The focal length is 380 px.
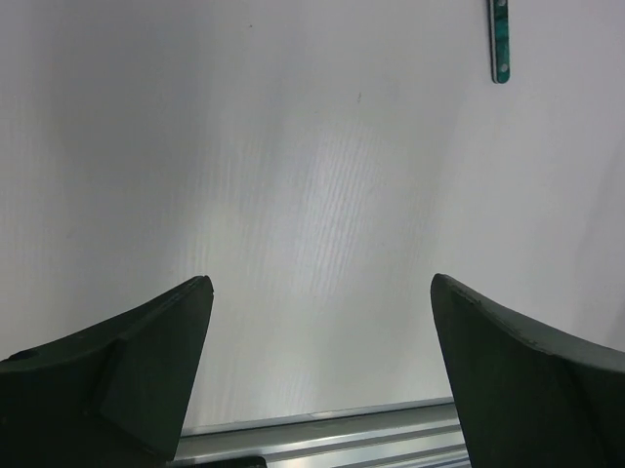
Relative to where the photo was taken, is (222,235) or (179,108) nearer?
(179,108)

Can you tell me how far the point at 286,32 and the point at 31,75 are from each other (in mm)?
144

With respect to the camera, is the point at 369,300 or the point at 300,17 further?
the point at 369,300

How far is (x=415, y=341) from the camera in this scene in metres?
0.356

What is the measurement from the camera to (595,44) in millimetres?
320

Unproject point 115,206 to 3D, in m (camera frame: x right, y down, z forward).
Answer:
(-0.126, -0.018, 0.236)

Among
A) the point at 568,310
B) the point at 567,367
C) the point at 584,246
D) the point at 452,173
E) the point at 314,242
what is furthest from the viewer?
the point at 568,310

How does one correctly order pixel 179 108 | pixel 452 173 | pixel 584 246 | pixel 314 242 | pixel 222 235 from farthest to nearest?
pixel 584 246 > pixel 452 173 > pixel 314 242 > pixel 222 235 > pixel 179 108

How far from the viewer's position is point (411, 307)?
0.341 metres

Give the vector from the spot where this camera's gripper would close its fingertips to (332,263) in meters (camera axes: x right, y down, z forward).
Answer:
(0.011, 0.004, 0.150)

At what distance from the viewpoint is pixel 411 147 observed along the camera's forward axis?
29.1 centimetres

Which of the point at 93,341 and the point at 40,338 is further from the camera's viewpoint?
the point at 40,338

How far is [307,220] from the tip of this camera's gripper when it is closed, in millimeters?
135

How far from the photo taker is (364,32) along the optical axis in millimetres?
252

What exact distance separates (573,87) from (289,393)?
361 mm

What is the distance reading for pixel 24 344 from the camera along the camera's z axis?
0.243m

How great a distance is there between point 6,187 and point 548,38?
394 millimetres

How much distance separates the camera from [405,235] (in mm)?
314

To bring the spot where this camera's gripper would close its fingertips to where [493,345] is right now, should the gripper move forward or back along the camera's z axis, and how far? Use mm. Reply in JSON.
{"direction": "back", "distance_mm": 55}

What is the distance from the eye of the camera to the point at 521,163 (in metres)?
0.334

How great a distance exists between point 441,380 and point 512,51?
0.308 m

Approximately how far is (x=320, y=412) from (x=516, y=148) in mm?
290

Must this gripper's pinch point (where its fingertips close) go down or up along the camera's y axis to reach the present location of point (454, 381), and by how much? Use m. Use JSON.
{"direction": "down", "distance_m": 0.028}

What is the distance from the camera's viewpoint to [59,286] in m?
0.239

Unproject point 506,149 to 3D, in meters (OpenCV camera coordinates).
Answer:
(0.161, -0.073, 0.323)

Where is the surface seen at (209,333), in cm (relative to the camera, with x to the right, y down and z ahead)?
(-8.1, 7.4, 28.4)

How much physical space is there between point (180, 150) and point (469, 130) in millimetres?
220
